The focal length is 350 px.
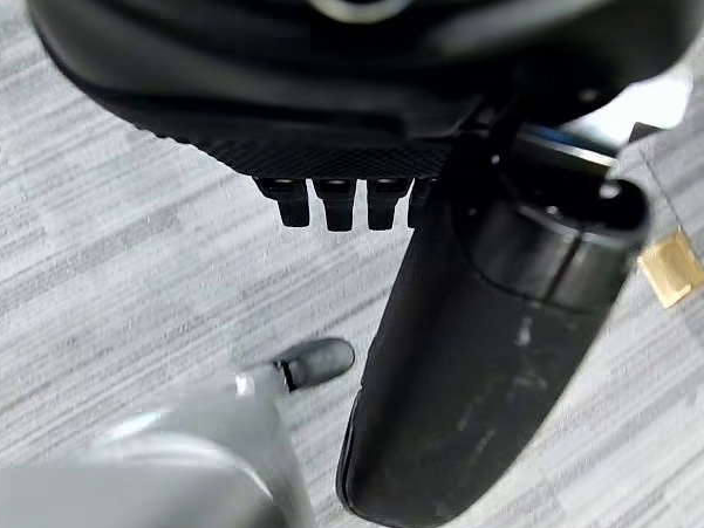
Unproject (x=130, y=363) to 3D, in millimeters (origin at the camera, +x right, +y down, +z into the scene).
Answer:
(-339, 153, 561)

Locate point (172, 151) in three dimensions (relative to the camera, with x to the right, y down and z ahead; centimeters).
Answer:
(-29.3, -18.4, 61.1)

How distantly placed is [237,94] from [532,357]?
0.056 metres

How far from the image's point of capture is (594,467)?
61.1 cm

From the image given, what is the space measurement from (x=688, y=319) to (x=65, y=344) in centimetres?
107.8

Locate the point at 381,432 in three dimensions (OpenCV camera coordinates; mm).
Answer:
(6, 31, 65)

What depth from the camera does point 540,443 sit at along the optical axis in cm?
61.0

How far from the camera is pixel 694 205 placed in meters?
0.679

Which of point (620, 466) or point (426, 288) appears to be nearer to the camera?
point (426, 288)

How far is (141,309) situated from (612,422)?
828 millimetres

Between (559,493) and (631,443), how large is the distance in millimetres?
165

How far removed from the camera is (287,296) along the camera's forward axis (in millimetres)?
595

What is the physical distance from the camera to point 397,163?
7.3 centimetres

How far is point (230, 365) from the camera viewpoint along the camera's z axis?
572 mm

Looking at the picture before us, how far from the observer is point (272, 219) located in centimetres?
61.0

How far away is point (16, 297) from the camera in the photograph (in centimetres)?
56.2

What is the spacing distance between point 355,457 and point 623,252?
61mm

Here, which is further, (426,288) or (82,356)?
(82,356)

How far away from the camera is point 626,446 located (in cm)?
61.9

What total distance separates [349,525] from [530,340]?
658 millimetres
